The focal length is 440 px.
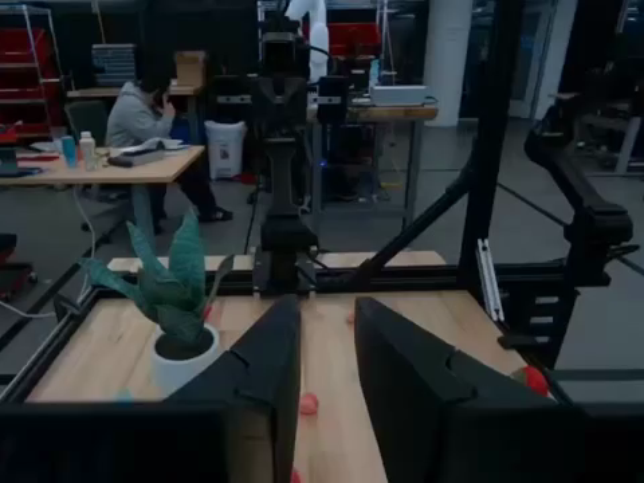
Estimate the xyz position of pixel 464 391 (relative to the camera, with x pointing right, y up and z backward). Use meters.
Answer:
(0.020, -0.021, -0.063)

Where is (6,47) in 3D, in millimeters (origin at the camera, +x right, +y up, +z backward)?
(-3053, 1878, -3941)

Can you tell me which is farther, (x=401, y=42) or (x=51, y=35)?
(x=401, y=42)

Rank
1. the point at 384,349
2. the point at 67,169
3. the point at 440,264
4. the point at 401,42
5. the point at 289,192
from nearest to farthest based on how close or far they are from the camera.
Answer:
the point at 384,349 < the point at 289,192 < the point at 440,264 < the point at 67,169 < the point at 401,42

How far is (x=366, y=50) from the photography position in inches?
153.02

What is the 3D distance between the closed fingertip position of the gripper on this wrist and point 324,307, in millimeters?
709

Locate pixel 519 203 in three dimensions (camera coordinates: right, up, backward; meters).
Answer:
(1.823, 0.353, -4.167)

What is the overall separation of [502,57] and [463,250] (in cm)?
34.5

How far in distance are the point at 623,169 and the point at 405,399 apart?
221.89 inches

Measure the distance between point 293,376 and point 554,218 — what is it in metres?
4.179

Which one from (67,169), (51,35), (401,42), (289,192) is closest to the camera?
(289,192)

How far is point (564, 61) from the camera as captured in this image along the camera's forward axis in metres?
5.285

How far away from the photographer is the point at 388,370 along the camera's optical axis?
0.082 metres

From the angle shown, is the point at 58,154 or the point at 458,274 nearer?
the point at 458,274

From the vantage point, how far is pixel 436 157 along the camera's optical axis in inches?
189.26

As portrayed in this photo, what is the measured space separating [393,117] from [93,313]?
2062mm

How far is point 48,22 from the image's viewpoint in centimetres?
418.1

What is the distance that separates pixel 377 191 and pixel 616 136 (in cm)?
338.1

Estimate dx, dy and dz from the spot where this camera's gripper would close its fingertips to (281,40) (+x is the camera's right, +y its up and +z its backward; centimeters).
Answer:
(-5.7, 29.2, -47.6)

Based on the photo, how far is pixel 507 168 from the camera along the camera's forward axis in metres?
5.059

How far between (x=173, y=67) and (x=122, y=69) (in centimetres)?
53.7

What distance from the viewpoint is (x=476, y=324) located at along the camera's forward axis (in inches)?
30.32

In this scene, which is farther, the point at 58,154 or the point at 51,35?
the point at 51,35

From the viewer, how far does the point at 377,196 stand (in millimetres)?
3287

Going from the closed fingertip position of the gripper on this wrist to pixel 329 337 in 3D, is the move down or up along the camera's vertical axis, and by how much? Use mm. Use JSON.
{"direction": "down", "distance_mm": 140}

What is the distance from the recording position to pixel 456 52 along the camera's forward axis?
505.0 cm

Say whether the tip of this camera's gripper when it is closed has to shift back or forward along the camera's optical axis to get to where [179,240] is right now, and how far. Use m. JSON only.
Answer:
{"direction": "forward", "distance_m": 0.477}
